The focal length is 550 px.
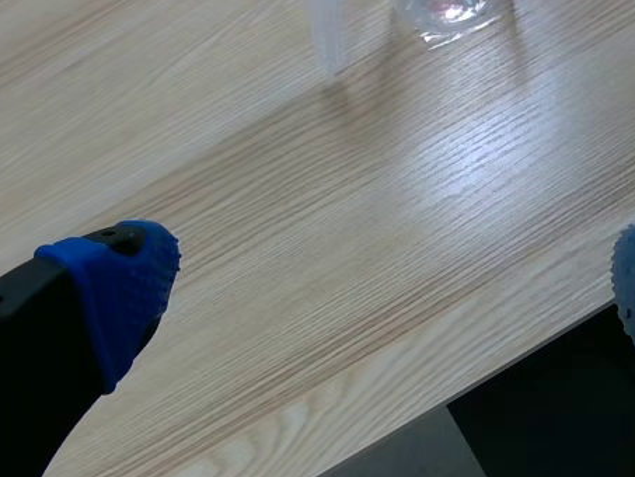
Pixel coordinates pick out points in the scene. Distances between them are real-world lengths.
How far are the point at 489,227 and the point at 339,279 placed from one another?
0.269 ft

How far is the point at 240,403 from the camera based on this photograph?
283mm

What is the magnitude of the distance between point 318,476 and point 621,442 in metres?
0.289

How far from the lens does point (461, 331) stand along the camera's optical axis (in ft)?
0.861

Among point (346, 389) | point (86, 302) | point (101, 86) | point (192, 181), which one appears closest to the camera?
point (86, 302)

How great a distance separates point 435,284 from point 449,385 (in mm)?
50

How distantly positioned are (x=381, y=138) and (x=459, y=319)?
0.113 metres

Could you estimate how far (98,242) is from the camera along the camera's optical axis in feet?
0.310

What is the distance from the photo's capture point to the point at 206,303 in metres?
0.310

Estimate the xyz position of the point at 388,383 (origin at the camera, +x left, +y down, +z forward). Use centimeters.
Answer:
(-3.4, 6.9, 26.4)

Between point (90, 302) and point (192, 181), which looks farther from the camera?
point (192, 181)

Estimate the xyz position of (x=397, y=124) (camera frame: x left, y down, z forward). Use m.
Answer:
(-0.046, -0.066, 0.316)

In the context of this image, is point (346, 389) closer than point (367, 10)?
Yes

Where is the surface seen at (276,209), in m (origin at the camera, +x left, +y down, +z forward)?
(0.023, -0.017, 0.318)

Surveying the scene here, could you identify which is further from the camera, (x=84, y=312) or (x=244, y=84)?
(x=244, y=84)

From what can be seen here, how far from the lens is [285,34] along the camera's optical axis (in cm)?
36.7

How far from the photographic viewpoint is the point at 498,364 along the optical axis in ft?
0.829

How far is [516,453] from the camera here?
17.55 inches

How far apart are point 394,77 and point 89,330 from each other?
0.275m

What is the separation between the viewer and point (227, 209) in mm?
328

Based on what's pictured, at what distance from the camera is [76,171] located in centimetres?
37.6

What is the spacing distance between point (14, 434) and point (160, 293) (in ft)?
0.115

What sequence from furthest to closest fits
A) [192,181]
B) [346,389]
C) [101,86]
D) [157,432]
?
[101,86], [192,181], [157,432], [346,389]
